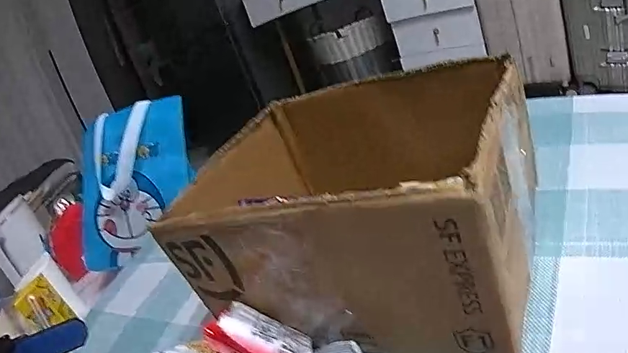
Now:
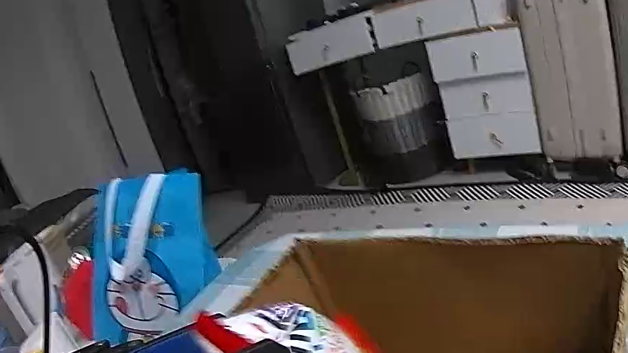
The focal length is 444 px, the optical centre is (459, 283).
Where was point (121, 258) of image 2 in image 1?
[110, 182]
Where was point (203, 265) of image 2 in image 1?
[186, 176]
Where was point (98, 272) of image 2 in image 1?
[89, 200]
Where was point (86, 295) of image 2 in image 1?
[73, 233]
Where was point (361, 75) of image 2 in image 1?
[316, 21]
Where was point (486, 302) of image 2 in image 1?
[420, 121]
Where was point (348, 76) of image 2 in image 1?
[304, 24]
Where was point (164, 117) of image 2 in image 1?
[125, 85]
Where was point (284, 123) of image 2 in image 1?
[244, 75]
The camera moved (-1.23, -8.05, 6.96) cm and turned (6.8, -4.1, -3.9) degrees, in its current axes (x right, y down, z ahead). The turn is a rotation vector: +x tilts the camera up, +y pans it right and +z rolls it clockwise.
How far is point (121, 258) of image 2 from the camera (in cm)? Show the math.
Match in image 1: (110, 182)
Lens distortion: too large to triangulate
Depth by eye ≈ 42.8 cm
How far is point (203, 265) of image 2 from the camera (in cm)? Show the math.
Match in image 1: (186, 176)
Lens distortion: too large to triangulate
Depth by eye ≈ 46.6 cm
